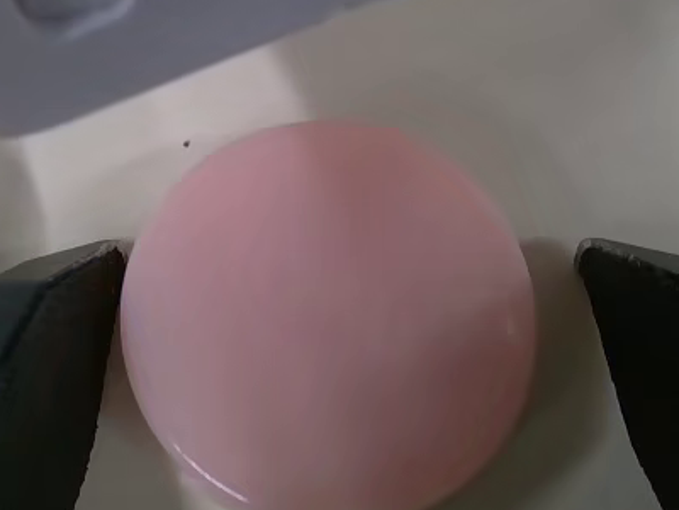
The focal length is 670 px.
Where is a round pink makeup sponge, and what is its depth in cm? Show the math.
Pixel: (330, 311)
Endpoints: (123, 325), (533, 325)
Apparent size = 533 - 123 = 410 px
Physical size ≈ 5.2 cm
Distance from the camera = focal length × physical size / apparent size = 670 × 5.2 / 410 = 8.5 cm
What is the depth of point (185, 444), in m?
0.078
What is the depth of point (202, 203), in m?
0.091
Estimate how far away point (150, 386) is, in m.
0.081
